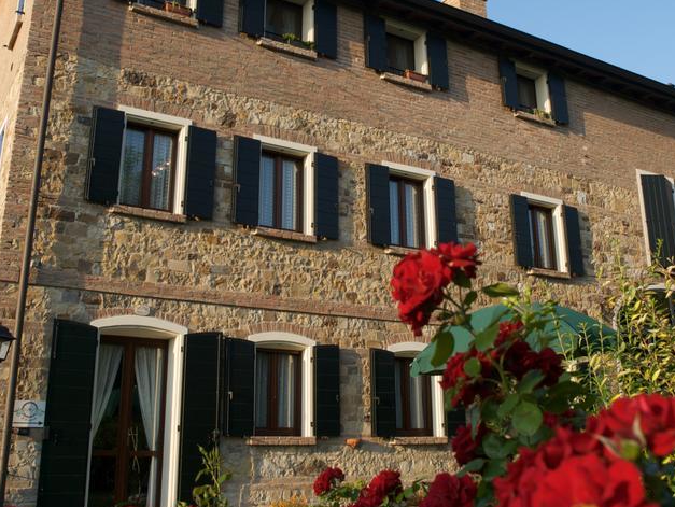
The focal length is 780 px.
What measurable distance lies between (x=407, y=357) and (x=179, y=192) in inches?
163

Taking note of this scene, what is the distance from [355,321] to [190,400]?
2.73 m

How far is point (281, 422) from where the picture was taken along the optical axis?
10.4 m

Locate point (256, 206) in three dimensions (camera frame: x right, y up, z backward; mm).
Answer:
(-1104, 654, -10731)

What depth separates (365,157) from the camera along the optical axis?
12.0 m

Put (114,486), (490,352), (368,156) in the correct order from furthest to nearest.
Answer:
1. (368,156)
2. (114,486)
3. (490,352)

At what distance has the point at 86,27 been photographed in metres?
10.3

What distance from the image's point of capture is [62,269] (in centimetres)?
935

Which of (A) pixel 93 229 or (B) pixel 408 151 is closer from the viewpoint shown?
(A) pixel 93 229

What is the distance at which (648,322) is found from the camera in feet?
15.1

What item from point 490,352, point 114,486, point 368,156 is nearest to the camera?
point 490,352

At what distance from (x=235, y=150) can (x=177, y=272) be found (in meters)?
1.94

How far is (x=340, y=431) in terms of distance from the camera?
10627 mm

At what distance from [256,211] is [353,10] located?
4218 millimetres

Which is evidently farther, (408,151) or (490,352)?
(408,151)

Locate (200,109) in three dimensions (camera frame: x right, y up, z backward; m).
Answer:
(-1.88, 1.99, -10.72)

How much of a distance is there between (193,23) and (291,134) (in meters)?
2.08

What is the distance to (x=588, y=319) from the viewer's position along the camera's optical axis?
6.03 metres

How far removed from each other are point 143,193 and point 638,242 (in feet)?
31.5

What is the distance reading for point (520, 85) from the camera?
14748 mm

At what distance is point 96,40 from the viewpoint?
10275 millimetres

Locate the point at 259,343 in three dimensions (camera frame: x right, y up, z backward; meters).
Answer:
(-1.01, -1.18, -10.40)

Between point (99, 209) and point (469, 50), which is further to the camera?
point (469, 50)
